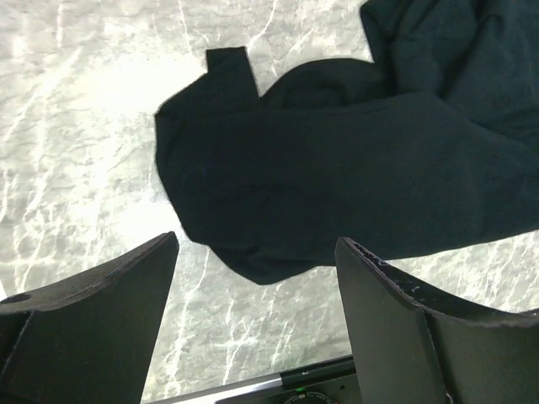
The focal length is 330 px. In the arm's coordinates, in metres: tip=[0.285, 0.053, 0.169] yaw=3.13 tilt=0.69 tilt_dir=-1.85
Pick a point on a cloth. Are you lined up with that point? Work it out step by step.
Cloth: pixel (405, 153)
Going straight down, the gripper lands at: (227, 187)
Offset right in the picture: about 0.165 m
Offset up in the picture: about 0.031 m
Picture right, in the arm's axes = (cos(yaw), sin(yaw)) = (cos(3.13), sin(3.13)) = (-1.000, 0.012)
Picture up, in the arm's axes = (-sin(yaw), cos(yaw)) = (-0.012, -1.000)
Move = offset right * picture right + offset up * picture up = 0.165 * (-1.000, 0.012) + 0.031 * (-0.012, -1.000) = (-0.165, -0.029) m
New position = tip + move = (0.285, 0.053) + (-0.165, -0.029) = (0.120, 0.024) m
Distance to move = sqrt((-0.165)^2 + (-0.029)^2) = 0.168 m
Lined up (within 0.02 m)? 0.168 >= 0.02, so no
